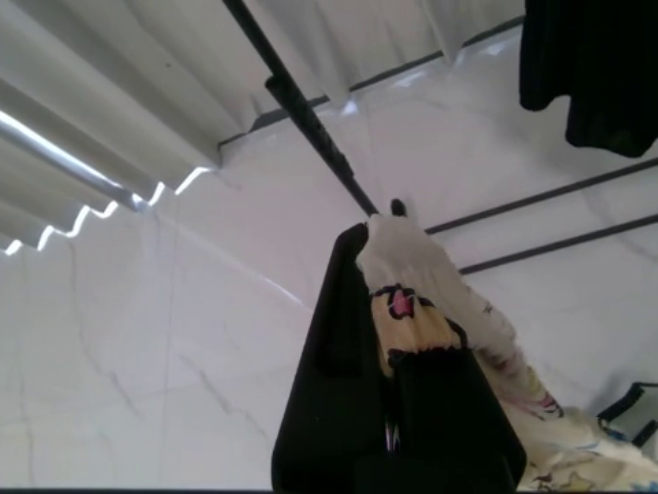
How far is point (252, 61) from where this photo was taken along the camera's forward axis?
1475mm

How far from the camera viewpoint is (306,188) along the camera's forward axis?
59.05 inches

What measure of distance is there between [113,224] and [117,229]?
0.043 meters

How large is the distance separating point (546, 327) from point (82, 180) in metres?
1.616

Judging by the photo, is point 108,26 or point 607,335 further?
point 108,26

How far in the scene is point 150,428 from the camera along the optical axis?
4.486 feet

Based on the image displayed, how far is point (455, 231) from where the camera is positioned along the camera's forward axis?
1.223m

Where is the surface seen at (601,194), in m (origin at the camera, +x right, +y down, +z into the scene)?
(0.684, -0.133, 1.102)

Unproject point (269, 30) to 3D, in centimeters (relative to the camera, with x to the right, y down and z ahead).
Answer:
(-17.5, -63.6, 130.5)

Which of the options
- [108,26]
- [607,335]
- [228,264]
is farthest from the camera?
[228,264]

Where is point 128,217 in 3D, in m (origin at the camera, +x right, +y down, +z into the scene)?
(-0.816, -0.119, 1.805)

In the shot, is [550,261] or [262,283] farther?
[262,283]

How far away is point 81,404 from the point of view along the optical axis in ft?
4.971

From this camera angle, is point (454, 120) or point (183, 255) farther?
point (183, 255)

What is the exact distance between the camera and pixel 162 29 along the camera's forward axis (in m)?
1.317

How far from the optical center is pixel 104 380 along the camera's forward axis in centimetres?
151.8

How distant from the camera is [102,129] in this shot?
147.2 cm

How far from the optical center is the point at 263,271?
143.8cm

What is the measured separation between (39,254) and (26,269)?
8.4cm

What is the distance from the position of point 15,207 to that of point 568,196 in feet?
6.383

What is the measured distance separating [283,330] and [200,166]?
2.470 feet

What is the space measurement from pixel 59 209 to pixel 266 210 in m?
0.939

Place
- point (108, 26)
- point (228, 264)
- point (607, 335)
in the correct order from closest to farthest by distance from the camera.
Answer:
point (607, 335), point (108, 26), point (228, 264)
